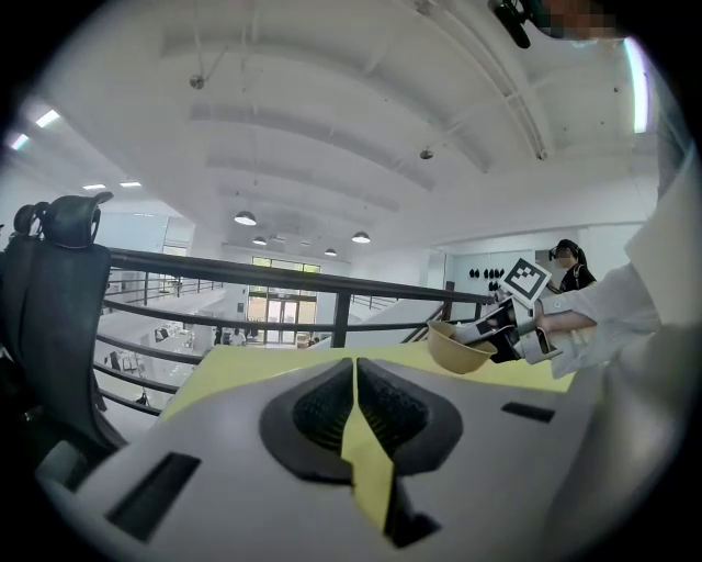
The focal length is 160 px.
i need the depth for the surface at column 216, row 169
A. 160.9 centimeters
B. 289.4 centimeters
B.
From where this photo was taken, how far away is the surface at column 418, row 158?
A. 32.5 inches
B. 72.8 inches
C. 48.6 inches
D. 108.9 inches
D.
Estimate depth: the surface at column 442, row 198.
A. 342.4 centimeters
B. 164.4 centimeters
A.
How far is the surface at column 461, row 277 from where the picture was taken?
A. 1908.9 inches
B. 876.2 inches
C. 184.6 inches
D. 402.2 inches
C.
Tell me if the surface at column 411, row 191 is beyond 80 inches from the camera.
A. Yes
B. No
A.
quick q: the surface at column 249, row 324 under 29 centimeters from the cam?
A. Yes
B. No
B.
